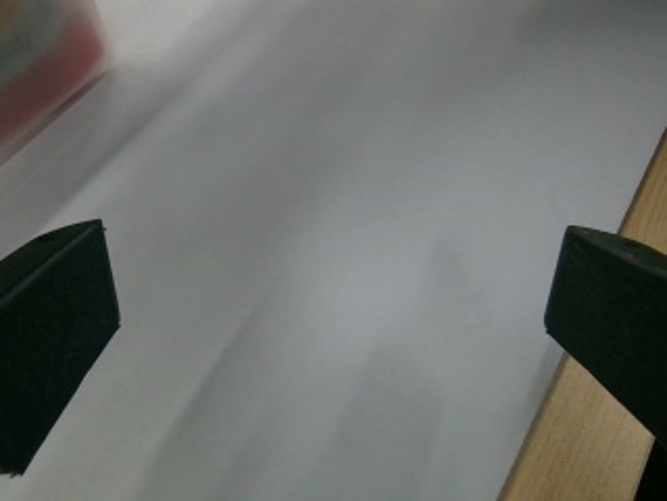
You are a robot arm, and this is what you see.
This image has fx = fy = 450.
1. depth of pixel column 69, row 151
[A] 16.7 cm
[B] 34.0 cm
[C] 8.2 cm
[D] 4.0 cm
[A] 16.7 cm
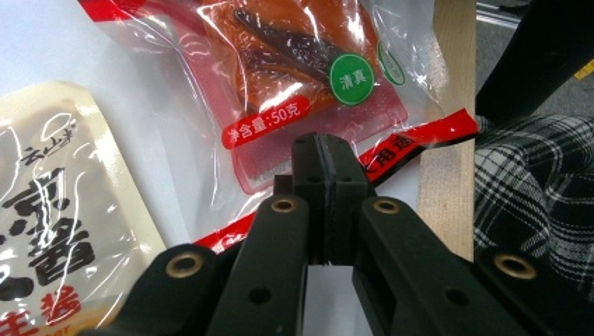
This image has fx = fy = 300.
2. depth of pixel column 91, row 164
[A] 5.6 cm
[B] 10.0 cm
[B] 10.0 cm
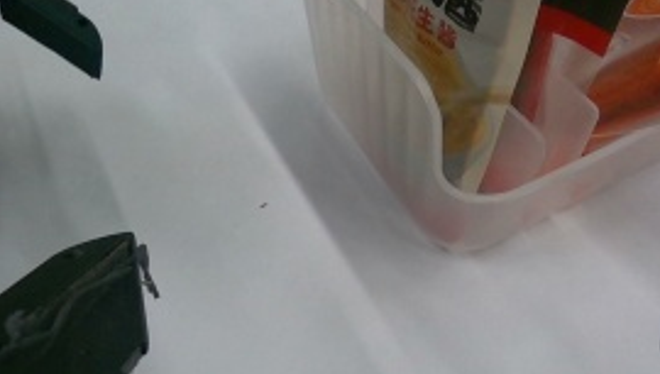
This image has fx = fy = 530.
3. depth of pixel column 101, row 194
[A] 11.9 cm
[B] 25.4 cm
[B] 25.4 cm
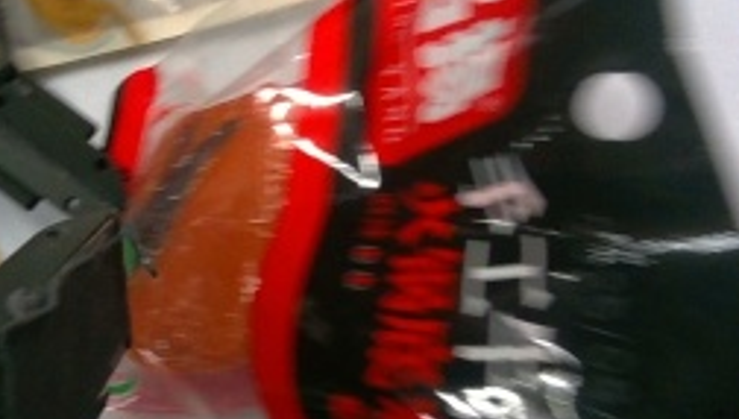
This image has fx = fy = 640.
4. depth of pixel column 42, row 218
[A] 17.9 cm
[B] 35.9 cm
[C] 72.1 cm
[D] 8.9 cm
[A] 17.9 cm
